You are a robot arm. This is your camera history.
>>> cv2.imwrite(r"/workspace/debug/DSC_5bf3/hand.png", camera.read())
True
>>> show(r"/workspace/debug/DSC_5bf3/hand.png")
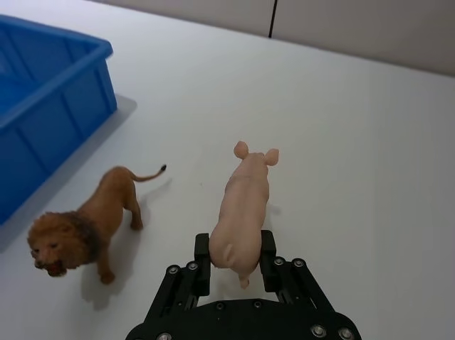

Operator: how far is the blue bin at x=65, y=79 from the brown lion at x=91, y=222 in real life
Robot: Straight line: 13.5 cm.
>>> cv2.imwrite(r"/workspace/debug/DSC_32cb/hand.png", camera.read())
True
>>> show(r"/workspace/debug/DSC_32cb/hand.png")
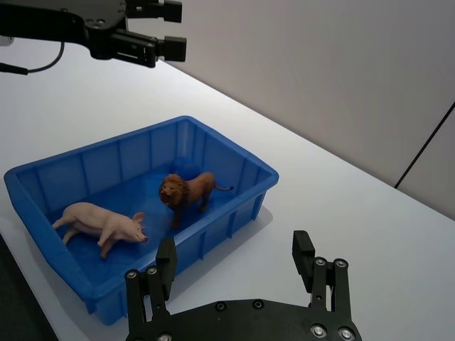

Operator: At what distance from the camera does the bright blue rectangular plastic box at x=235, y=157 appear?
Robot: The depth is 37.7 cm.
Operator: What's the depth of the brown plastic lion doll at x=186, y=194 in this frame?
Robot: Somewhere near 31.8 cm.
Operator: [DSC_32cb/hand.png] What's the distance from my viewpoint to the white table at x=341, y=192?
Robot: Approximately 45.2 cm.
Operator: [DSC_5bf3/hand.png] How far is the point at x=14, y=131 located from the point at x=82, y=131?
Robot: Around 7.3 cm.
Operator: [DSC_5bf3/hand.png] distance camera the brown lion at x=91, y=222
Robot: Around 15.9 cm.
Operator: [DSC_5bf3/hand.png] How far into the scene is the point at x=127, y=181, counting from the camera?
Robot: Estimated at 19.8 cm.
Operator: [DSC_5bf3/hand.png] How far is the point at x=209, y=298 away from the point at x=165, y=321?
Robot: Estimated: 9.4 cm.
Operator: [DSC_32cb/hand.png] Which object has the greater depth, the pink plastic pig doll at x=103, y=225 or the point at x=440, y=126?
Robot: It would be the point at x=440, y=126.
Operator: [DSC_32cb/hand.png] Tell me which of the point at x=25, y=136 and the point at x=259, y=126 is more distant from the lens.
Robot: The point at x=259, y=126.
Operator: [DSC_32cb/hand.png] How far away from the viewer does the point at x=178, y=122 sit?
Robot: I'd say 40.9 cm.
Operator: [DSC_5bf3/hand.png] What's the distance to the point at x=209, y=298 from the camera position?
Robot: Somewhere near 19.1 cm.
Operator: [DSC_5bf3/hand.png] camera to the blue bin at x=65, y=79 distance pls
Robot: 22.6 cm.
